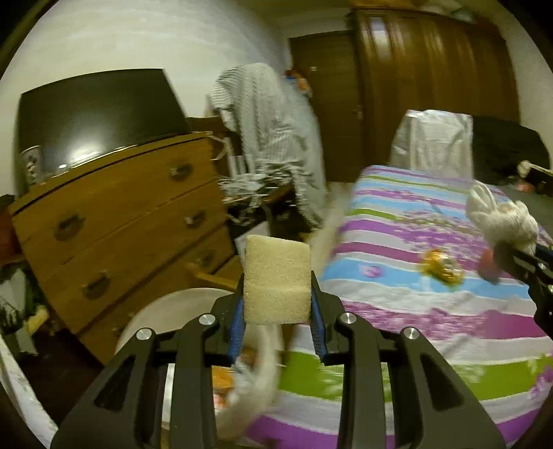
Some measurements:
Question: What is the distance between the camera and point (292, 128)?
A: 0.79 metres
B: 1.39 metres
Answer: B

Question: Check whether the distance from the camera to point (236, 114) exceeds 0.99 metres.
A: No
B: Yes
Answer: B

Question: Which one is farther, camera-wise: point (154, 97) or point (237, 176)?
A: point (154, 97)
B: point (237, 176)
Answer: B

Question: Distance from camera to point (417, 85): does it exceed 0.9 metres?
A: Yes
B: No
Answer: A

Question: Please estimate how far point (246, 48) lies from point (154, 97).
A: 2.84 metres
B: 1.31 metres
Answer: B

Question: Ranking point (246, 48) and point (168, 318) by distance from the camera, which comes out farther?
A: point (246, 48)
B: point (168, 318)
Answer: A

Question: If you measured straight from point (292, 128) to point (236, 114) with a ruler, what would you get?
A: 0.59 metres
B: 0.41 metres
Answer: B

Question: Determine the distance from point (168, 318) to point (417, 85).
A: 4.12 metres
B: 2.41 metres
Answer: B

